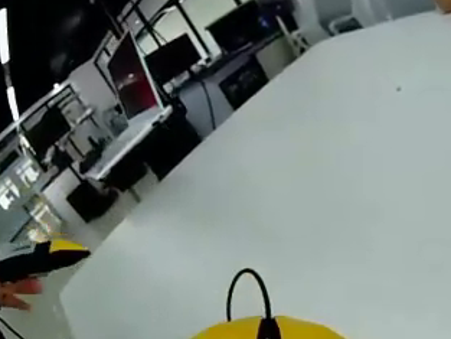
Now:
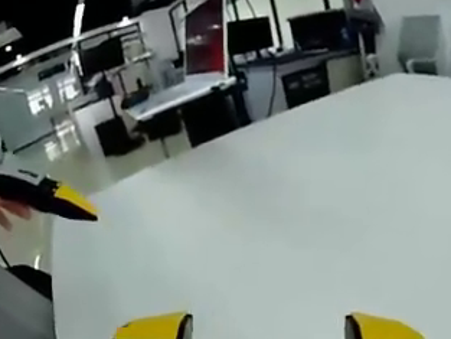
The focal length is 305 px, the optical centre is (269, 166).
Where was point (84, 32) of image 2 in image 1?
[22, 113]
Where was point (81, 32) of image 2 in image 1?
[20, 114]
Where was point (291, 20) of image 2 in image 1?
[210, 28]
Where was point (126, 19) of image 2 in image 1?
[56, 86]
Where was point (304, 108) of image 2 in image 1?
[246, 107]
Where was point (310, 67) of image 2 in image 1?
[242, 65]
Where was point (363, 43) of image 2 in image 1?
[284, 24]
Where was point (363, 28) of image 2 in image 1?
[278, 9]
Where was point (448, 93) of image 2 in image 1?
[373, 40]
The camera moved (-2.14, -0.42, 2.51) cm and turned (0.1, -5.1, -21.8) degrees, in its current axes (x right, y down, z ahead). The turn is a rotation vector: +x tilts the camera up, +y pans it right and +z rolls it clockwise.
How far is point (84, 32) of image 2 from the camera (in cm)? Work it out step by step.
Match in image 1: (22, 113)
Lens distortion: too large to triangulate
Estimated depth ≈ 441.5 cm
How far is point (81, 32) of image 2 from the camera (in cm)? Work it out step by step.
Match in image 1: (20, 114)
Lens distortion: too large to triangulate
Estimated depth ≈ 438.0 cm
